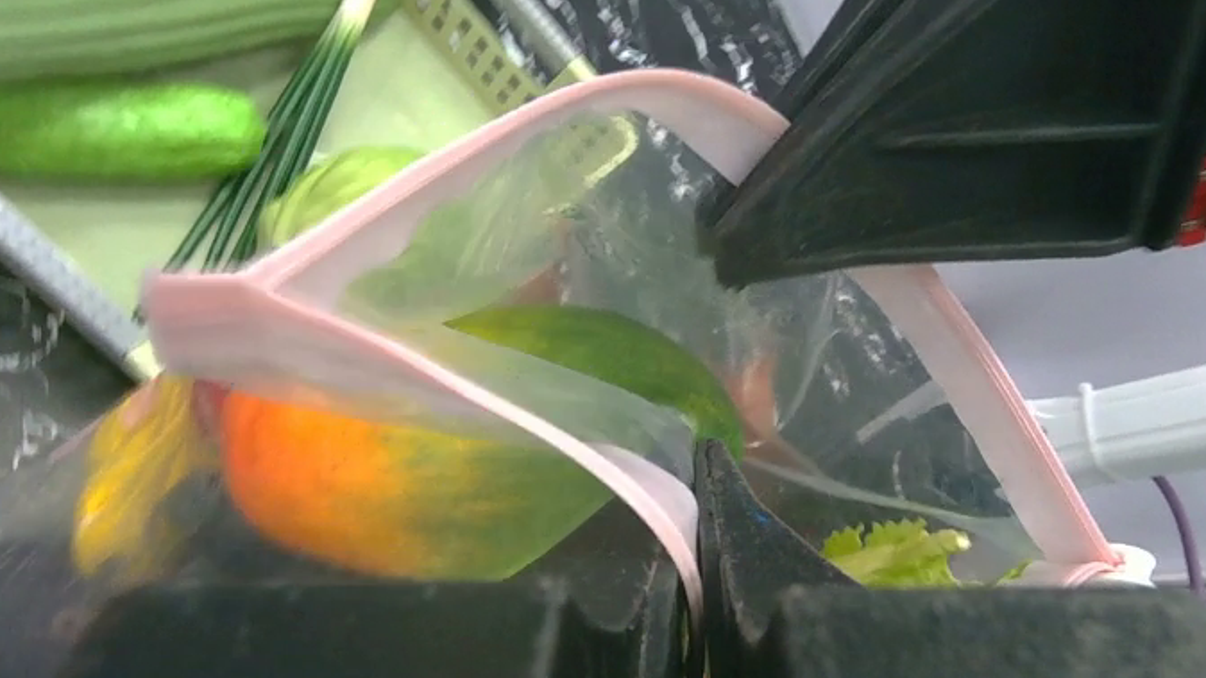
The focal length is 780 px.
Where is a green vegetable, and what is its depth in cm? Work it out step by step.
Location: (83, 129)
Opposite edges: (111, 81), (111, 181)
Size in the image = 181 - 81 = 100 px
Real size ≈ 4.4 cm
Depth = focal length * real size / size in the image = 780 * 4.4 / 100 = 34.3 cm
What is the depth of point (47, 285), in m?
0.277
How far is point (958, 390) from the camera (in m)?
0.174
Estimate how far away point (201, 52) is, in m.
0.358
